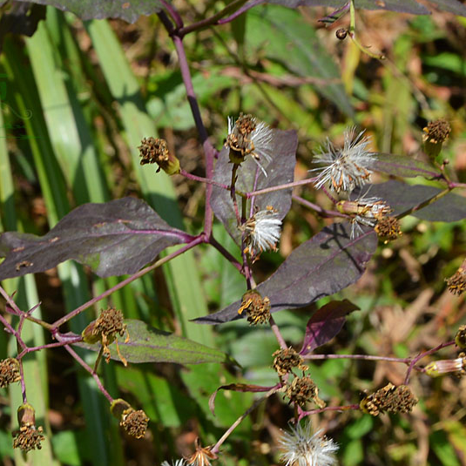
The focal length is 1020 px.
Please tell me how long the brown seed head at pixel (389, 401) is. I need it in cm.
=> It's about 1.1 cm long.
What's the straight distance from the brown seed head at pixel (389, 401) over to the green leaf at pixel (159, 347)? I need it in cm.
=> Somewhere around 4.5 cm.
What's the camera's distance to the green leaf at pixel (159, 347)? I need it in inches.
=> Around 7.8 in.
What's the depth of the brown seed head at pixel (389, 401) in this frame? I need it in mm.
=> Roughly 187 mm from the viewpoint.
